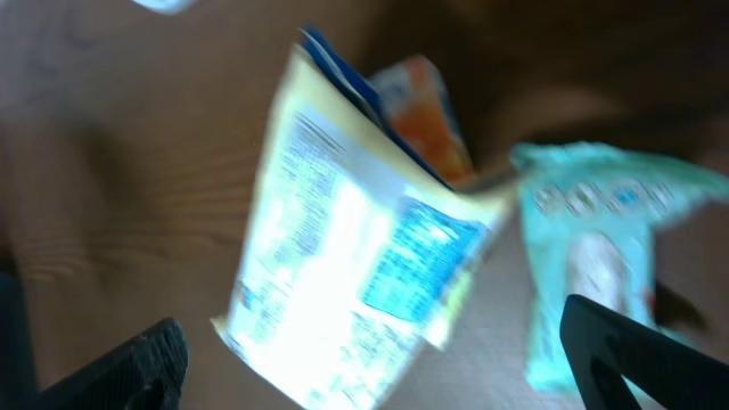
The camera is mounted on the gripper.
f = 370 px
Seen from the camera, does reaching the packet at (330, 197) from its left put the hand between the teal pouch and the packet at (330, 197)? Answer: No
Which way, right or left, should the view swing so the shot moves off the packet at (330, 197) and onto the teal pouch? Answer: Right
